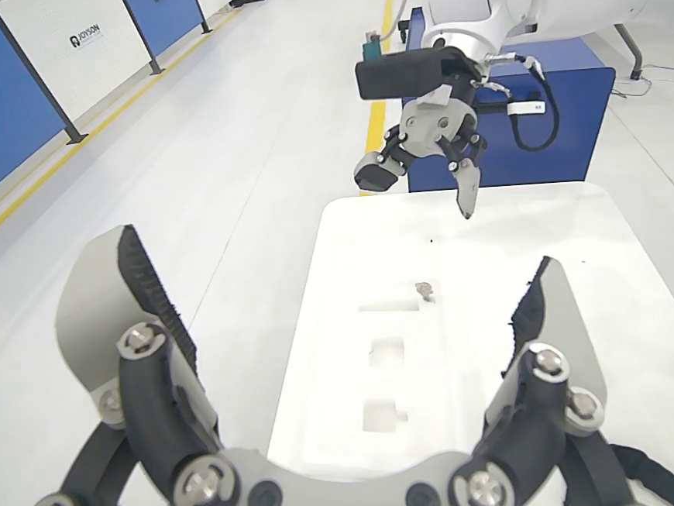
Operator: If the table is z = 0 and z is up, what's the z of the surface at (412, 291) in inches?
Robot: 1.0 inches
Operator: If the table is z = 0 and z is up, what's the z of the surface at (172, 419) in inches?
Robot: 17.6 inches
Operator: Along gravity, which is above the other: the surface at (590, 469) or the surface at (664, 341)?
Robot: The surface at (590, 469)
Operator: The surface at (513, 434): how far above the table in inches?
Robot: 17.1 inches
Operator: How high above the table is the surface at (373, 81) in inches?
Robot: 15.8 inches
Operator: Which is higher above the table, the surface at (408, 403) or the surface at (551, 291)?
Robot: The surface at (551, 291)
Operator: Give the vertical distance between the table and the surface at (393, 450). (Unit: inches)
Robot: 1.0 inches
